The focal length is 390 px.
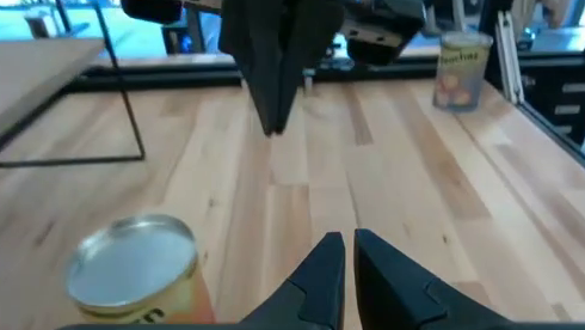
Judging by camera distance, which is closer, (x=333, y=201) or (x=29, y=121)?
(x=333, y=201)

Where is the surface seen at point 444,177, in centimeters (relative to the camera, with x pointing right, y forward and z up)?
(17.2, 42.8, -1.4)

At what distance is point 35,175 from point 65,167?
32 mm

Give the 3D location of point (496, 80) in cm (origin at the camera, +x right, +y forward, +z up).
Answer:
(34.7, 64.4, 14.3)

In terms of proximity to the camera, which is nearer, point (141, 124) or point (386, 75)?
point (141, 124)

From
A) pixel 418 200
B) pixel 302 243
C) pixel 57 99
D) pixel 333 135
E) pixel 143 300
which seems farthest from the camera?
pixel 57 99

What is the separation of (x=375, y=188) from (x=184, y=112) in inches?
12.99

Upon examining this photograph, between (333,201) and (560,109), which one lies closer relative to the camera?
(333,201)

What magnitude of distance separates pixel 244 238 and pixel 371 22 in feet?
0.714

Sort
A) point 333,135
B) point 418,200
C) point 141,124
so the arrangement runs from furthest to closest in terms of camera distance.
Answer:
point 141,124, point 333,135, point 418,200

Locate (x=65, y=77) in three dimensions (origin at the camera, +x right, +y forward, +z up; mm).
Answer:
(-190, 334, 73)

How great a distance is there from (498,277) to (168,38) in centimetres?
239.7

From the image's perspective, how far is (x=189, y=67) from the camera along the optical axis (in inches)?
28.24

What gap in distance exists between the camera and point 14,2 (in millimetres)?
3598

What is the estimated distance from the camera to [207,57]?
0.764m

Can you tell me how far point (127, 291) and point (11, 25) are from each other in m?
4.250

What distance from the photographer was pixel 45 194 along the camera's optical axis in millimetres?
435

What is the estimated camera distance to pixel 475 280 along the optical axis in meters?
0.306

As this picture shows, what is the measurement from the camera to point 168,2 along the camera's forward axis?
234 millimetres

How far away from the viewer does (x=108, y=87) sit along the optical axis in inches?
26.75

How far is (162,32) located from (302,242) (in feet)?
7.638

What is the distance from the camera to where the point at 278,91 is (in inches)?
8.71

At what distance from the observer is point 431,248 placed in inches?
13.31
